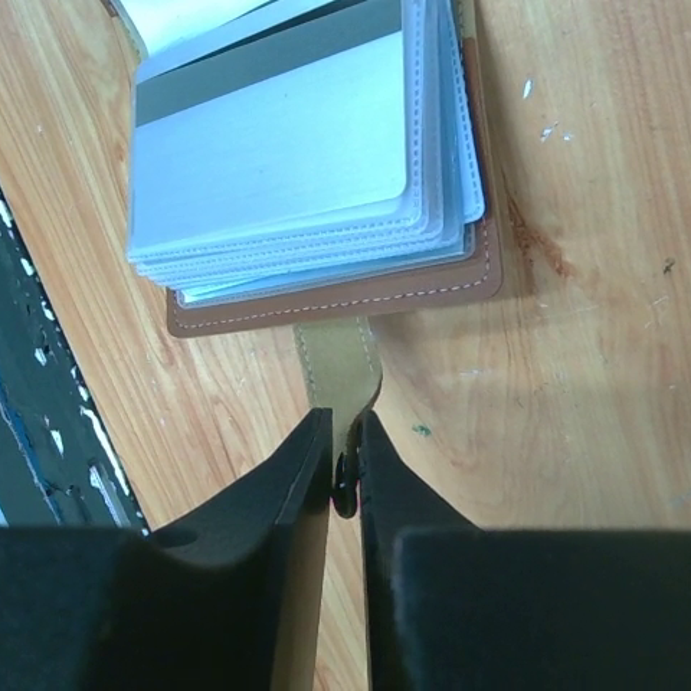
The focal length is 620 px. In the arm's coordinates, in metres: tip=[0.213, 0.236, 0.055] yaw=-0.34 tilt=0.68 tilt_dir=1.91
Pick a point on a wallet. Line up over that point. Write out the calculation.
Wallet: at (315, 195)
Going straight down, the gripper lands at: (410, 366)
Error right in the picture ≈ -0.008 m
Error up in the picture ≈ 0.053 m
Picture right, in the arm's axes = (cos(yaw), sin(yaw)) = (cos(-0.34), sin(-0.34)) = (0.943, -0.333)
Picture up, in the arm's axes = (-sin(yaw), cos(yaw)) = (0.333, 0.943)
Move = error right * picture right + error up * picture up = -0.008 * (0.943, -0.333) + 0.053 * (0.333, 0.943) = (0.010, 0.053) m
Goal = tip + move = (0.213, 0.236) + (0.010, 0.053) = (0.223, 0.289) m
Distance to move = sqrt(0.010^2 + 0.053^2) = 0.054 m
Already lined up (within 0.02 m)? 0.054 >= 0.02, so no
